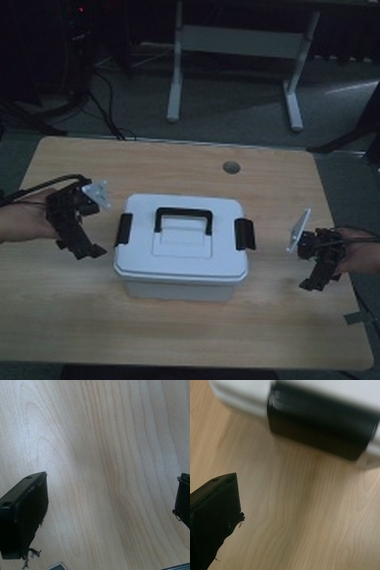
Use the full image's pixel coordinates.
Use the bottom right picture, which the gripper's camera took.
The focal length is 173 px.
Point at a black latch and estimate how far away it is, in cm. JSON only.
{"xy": [321, 421], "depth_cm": 10.2}
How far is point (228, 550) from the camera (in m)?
0.247
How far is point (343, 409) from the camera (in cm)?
10.1
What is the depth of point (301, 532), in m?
0.241
